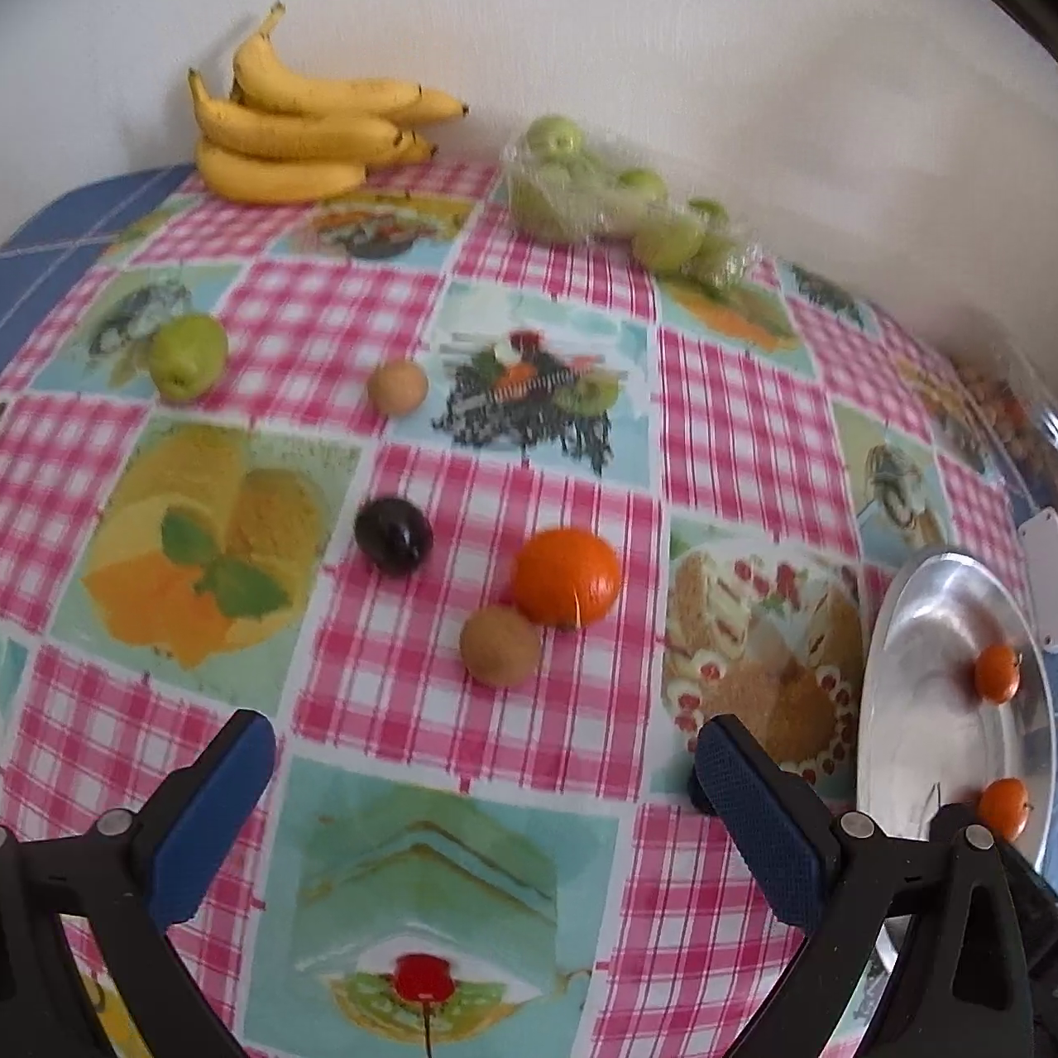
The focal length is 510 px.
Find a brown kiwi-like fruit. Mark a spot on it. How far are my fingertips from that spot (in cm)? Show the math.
Where the fingertips would meet: at (480, 696), depth ~ 13.1 cm
Brown kiwi-like fruit: at (500, 645), depth ~ 15.3 cm
Forward = object depth - fingertip depth = 15.3 - 13.1 = 2.2 cm
Right of the fingertips ~ 0.6 cm
Down from the fingertips ~ -1.0 cm
Distance = sqrt(forward**2 + right**2 + down**2) = sqrt(2.2**2 + 0.6**2 + (-1.0)**2) = 2.5 cm
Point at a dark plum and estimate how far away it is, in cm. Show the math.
Position in the image: (392, 536)
Opposite edges: (362, 506), (424, 562)
Apparent size = sqrt((424 - 362)**2 + (562 - 506)**2) = 84 px
Actual size ~ 2.8 cm
Depth = focal length * actual size / apparent size = 510 * 2.8 / 84 = 17.0 cm
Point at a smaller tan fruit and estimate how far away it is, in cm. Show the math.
Position in the image: (396, 387)
Opposite edges: (370, 405), (423, 371)
Apparent size = sqrt((423 - 370)**2 + (405 - 371)**2) = 63 px
Actual size ~ 2.5 cm
Depth = focal length * actual size / apparent size = 510 * 2.5 / 63 = 20.2 cm
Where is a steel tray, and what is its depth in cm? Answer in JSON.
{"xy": [911, 645], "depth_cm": 19.0}
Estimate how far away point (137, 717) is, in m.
0.147
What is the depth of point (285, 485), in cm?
19.1
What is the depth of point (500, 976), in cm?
12.5
